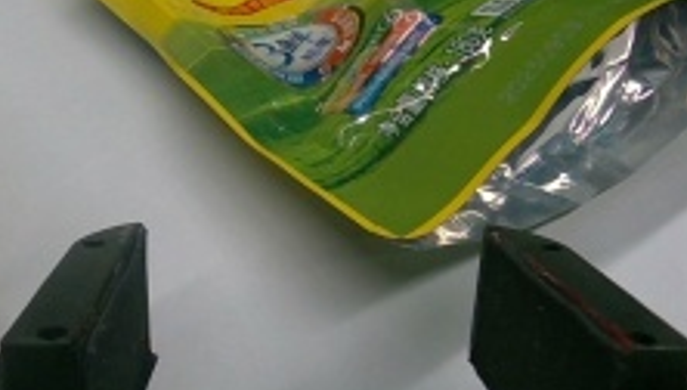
Question: Estimate how far from the lens the spot at x=69, y=227 is.
Answer: about 14.9 cm

Question: Does the pouch at x=397, y=29 appear closer to the camera than the spot at x=623, y=338 in this picture?
Answer: no

Question: Say the depth of the spot at x=679, y=51.
Answer: about 18.7 cm

Question: The spot at x=372, y=242 from the pouch at x=397, y=29, distance?
Answer: about 5.5 cm

Question: Which one is more distant from the lens: the spot at x=314, y=181 or the spot at x=131, y=75?
Answer: the spot at x=131, y=75

Question: Please tell me the depth of the spot at x=345, y=4 as seen from the camera.
Answer: about 19.6 cm

